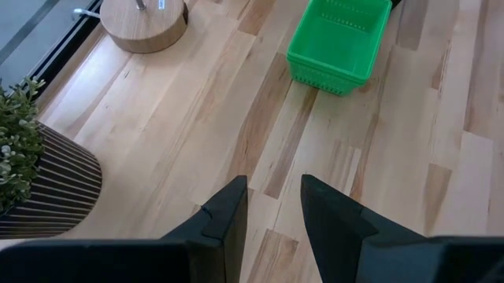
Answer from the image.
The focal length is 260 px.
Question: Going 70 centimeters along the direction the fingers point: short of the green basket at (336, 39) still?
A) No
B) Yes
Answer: A) No

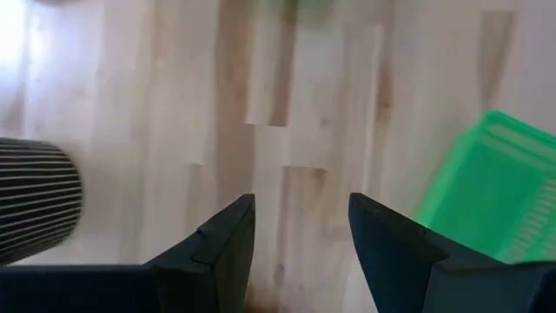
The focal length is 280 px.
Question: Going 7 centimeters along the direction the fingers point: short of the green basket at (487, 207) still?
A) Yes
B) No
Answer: A) Yes

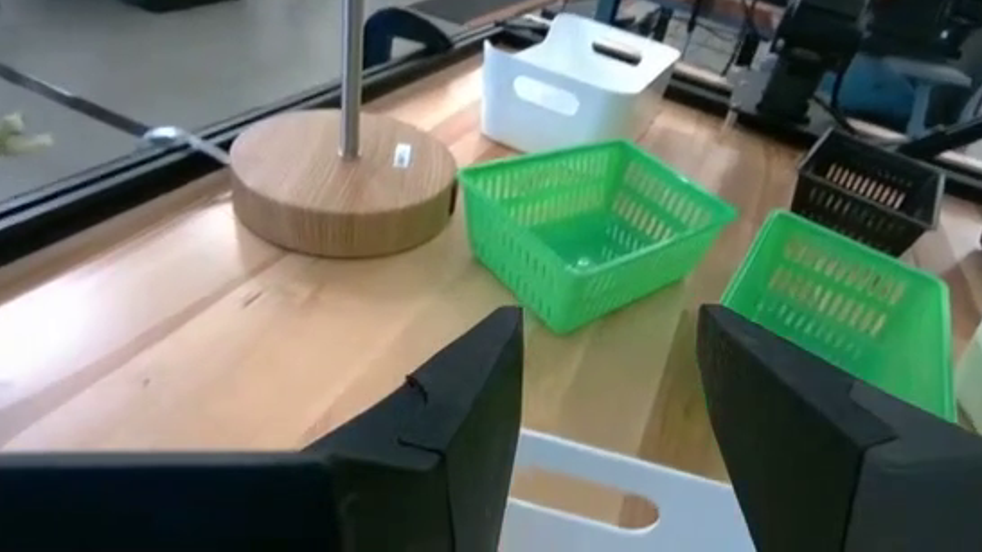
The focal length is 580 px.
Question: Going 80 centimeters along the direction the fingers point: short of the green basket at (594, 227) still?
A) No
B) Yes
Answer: A) No

